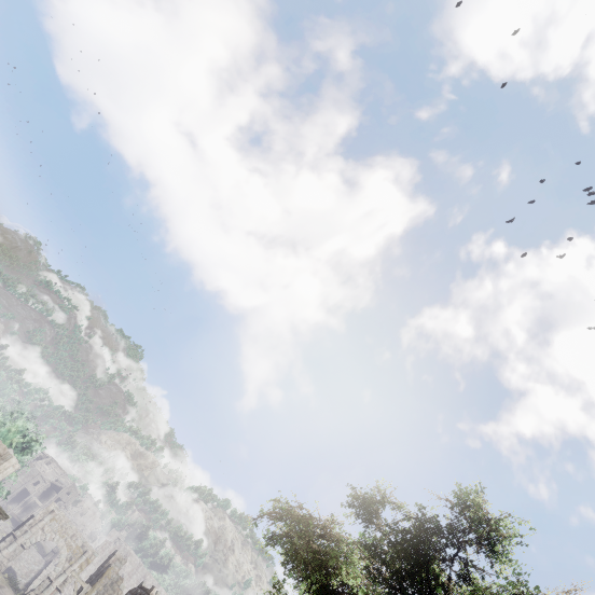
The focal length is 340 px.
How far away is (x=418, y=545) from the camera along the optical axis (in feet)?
31.7

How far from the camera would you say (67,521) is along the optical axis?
3769cm

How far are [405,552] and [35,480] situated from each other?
81.9 m

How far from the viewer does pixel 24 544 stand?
3516 centimetres

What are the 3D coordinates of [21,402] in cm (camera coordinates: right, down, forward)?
(-5212, 2026, 6778)

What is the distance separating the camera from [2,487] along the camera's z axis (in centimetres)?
2908

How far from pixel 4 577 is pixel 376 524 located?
140 ft

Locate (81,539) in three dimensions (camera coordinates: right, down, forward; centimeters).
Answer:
(-2297, 2618, 3737)

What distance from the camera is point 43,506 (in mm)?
66823

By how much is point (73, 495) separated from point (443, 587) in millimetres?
85292

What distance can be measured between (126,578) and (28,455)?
46.0m

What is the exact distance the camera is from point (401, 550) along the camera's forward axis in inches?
394

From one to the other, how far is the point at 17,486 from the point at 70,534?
3986 centimetres

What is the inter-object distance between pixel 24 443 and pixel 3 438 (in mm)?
1674

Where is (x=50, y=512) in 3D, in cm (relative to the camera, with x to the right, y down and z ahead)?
(-2613, 2311, 3738)

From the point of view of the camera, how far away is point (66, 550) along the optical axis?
36307 millimetres

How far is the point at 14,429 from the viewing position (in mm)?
32693

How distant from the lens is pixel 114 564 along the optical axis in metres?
30.7
